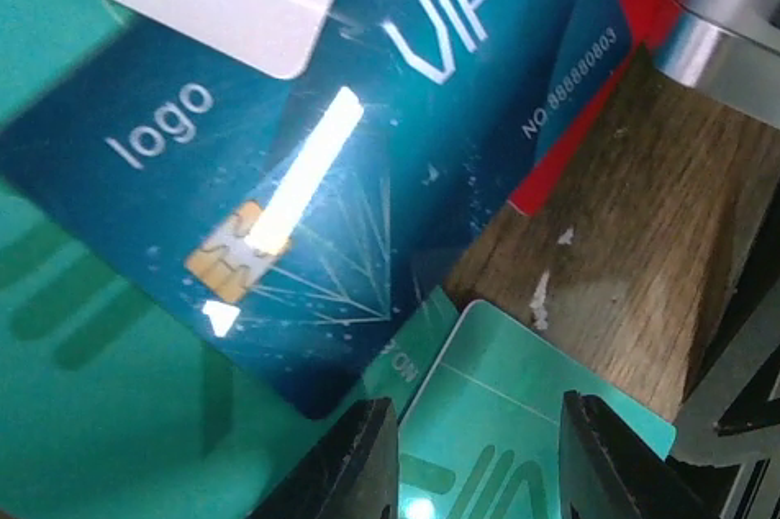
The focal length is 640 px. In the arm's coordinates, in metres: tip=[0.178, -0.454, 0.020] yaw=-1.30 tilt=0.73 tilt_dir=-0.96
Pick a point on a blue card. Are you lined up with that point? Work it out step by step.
Blue card: pixel (292, 213)
Where the gripper would land if lowered vertically: (432, 405)
Offset right in the picture ≈ -0.022 m
Offset up in the picture ≈ 0.036 m
Picture right, in the arm's axes = (cos(yaw), sin(yaw)) = (cos(-1.30), sin(-1.30)) = (0.267, -0.964)
Picture up, in the arm's axes = (-sin(yaw), cos(yaw)) = (0.964, 0.267)
Move = offset right * picture right + offset up * picture up = -0.022 * (0.267, -0.964) + 0.036 * (0.964, 0.267) = (0.029, 0.031) m
New position = tip + move = (0.178, -0.454) + (0.029, 0.031) = (0.207, -0.423) m
Length of the move = sqrt(0.029^2 + 0.031^2) = 0.042 m
Lined up (within 0.02 m)? 0.042 >= 0.02, so no
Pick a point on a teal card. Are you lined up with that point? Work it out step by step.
Teal card: pixel (480, 424)
Where the gripper would land if lowered vertically: (432, 405)
Offset right in the picture ≈ 0.010 m
Offset up in the picture ≈ -0.007 m
Picture right, in the arm's axes = (cos(yaw), sin(yaw)) = (cos(-1.30), sin(-1.30)) = (0.267, -0.964)
Picture up, in the arm's axes = (-sin(yaw), cos(yaw)) = (0.964, 0.267)
Move = offset right * picture right + offset up * picture up = 0.010 * (0.267, -0.964) + (-0.007) * (0.964, 0.267) = (-0.004, -0.012) m
New position = tip + move = (0.178, -0.454) + (-0.004, -0.012) = (0.174, -0.466) m
Length of the move = sqrt((-0.004)^2 + (-0.012)^2) = 0.013 m
Lined up (within 0.02 m)? 0.013 < 0.02, so yes
